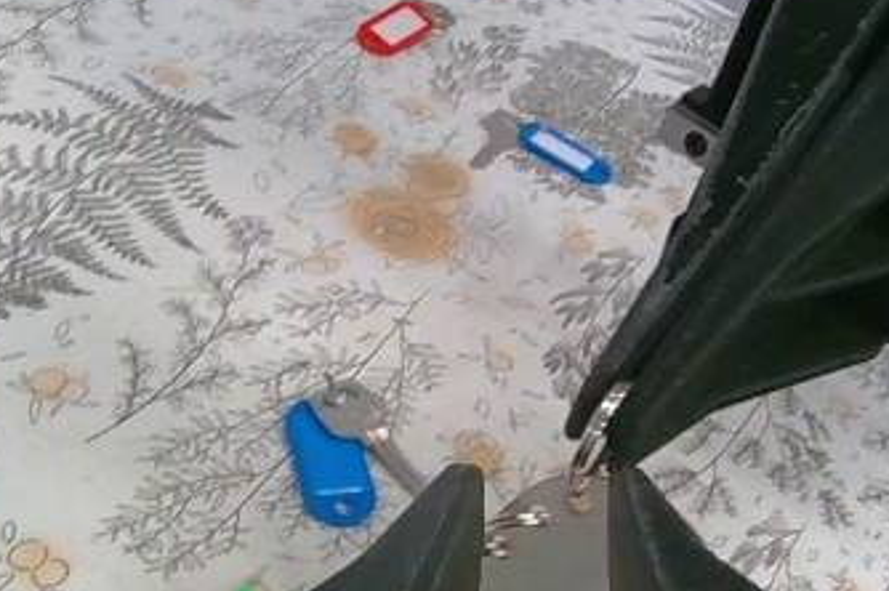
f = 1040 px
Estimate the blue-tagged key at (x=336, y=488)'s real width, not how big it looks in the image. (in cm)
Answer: Maybe 2.2 cm.
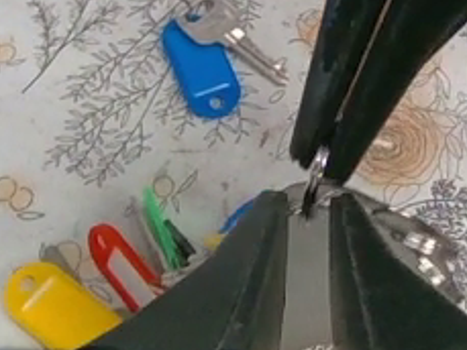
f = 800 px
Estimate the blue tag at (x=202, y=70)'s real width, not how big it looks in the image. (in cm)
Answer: Maybe 2.2 cm.
